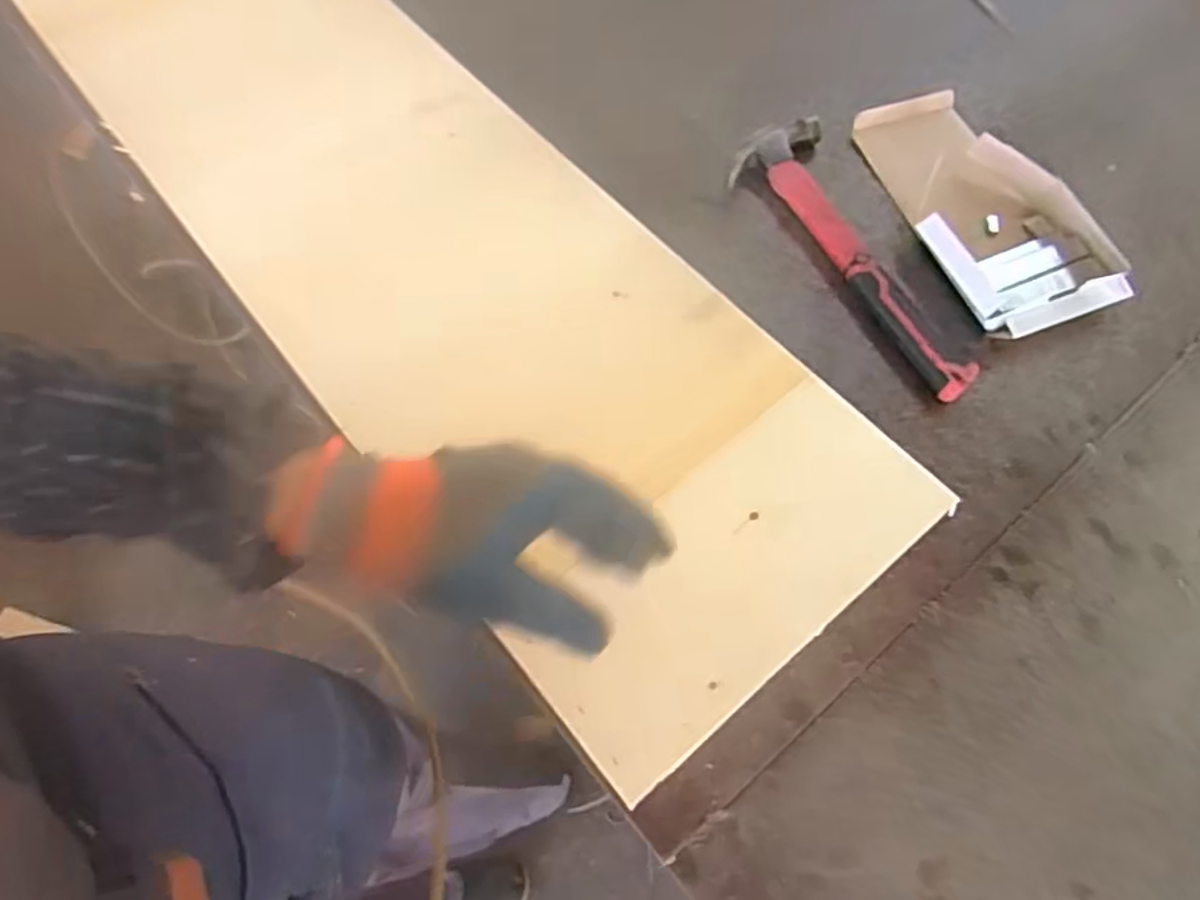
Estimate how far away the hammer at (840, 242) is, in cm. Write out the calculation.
Opposite edges: (751, 136), (980, 370)
Real size across the line of sight ≈ 30.1 cm
Apparent size = sqrt((980 - 751)^2 + (370 - 136)^2) = 327 px
Focal length ≈ 760 px
Distance from the camera = focal length * real size / apparent size = 760 * 30.1 / 327 = 70.0 cm
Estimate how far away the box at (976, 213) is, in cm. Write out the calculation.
Opposite edges: (914, 98), (1073, 319)
Real size across the line of sight ≈ 25.8 cm
Apparent size = sqrt((1073 - 914)^2 + (319 - 98)^2) = 272 px
Distance from the camera = focal length * real size / apparent size = 760 * 25.8 / 272 = 72.1 cm
